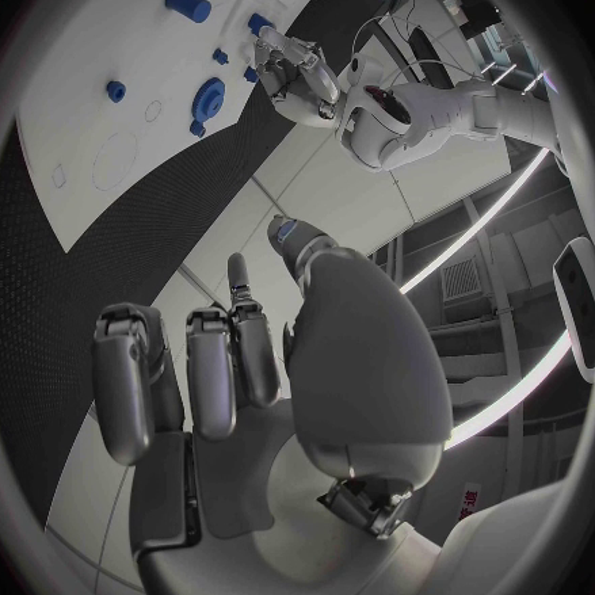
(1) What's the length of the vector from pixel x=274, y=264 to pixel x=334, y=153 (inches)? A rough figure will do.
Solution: Roughly 32 in.
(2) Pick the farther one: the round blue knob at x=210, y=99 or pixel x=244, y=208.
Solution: Pixel x=244, y=208 is more distant.
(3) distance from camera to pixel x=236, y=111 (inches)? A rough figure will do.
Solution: I'd say 12 in.
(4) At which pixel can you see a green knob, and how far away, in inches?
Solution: I don't see a green knob.
